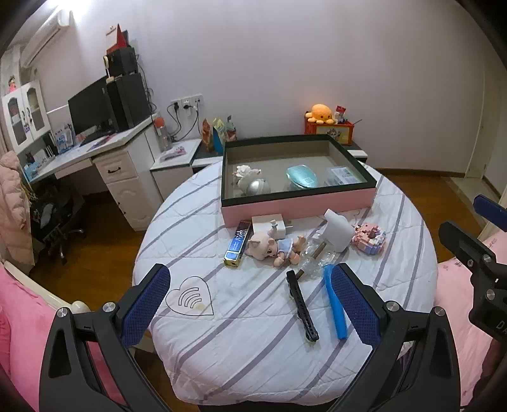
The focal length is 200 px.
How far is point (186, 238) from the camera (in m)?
0.317
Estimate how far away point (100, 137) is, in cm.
108.5
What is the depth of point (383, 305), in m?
0.062
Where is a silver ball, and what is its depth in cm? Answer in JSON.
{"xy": [259, 186], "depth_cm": 33.1}
